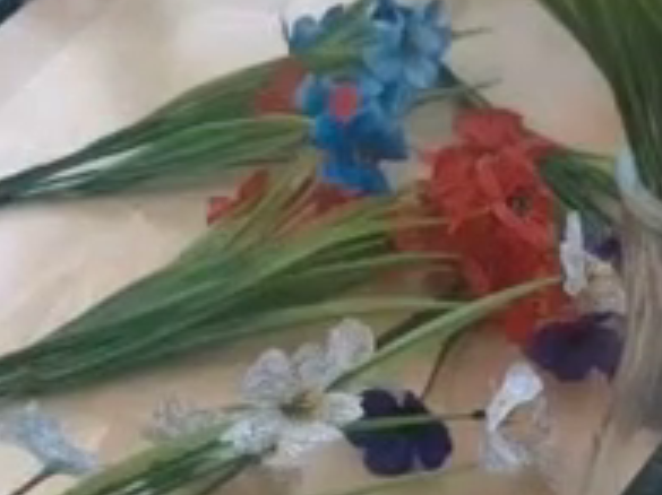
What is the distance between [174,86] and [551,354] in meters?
0.283

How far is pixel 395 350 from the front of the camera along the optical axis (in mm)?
323

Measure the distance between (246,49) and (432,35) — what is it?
0.138 meters

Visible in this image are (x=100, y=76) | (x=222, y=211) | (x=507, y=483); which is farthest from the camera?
(x=100, y=76)

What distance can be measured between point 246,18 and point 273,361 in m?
0.371

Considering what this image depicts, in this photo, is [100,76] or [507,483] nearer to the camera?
[507,483]

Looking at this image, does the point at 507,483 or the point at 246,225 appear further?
the point at 246,225

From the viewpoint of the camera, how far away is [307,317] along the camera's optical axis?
387mm

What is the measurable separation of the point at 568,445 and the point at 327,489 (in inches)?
2.95

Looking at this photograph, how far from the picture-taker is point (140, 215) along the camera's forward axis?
47.0 centimetres

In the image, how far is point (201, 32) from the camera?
61.1 cm

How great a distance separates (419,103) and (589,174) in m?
0.099

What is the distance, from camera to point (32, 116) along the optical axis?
0.549 metres

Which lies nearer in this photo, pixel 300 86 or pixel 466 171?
pixel 466 171

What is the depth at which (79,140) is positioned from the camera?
1.733 feet

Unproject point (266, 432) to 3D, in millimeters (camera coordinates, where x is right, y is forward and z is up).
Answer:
(-15, 280, -46)

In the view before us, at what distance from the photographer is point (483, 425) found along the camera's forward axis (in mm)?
345

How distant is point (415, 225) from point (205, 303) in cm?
7.4

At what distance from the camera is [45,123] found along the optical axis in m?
0.545

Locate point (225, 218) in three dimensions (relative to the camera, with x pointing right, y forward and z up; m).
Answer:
(-0.037, 0.439, 0.010)

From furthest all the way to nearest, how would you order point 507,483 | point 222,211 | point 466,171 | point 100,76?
1. point 100,76
2. point 222,211
3. point 466,171
4. point 507,483

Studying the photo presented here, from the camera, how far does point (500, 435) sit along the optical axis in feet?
1.020

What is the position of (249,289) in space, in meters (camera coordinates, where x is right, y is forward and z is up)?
(-0.025, 0.389, -0.015)
